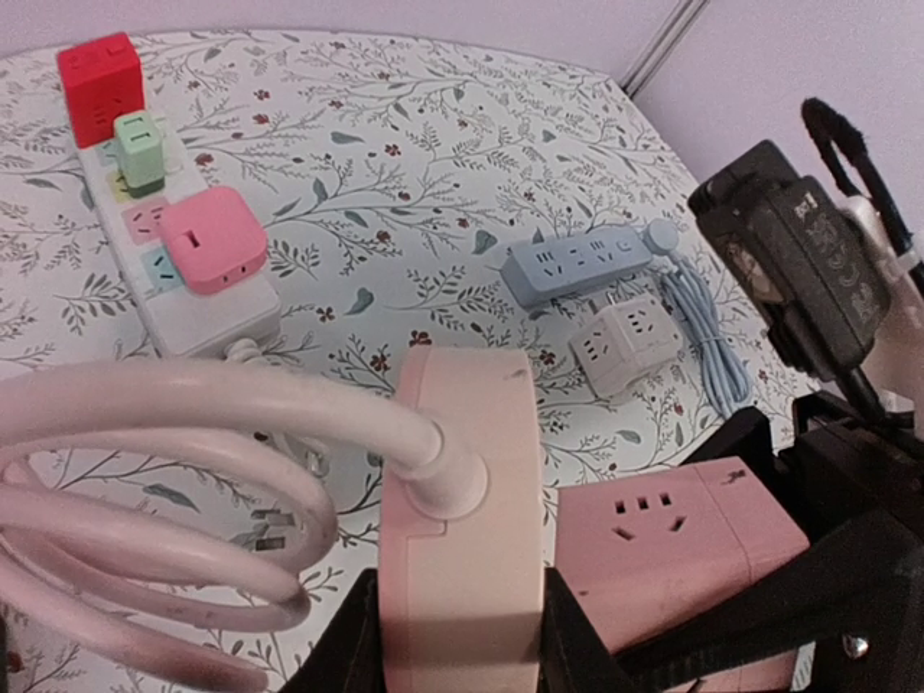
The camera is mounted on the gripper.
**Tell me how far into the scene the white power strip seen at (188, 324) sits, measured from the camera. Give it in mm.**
254 mm

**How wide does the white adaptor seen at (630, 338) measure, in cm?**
6.0 cm

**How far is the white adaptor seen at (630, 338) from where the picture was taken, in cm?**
35.0 cm

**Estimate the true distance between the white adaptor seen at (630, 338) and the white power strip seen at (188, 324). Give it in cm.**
29.8 cm

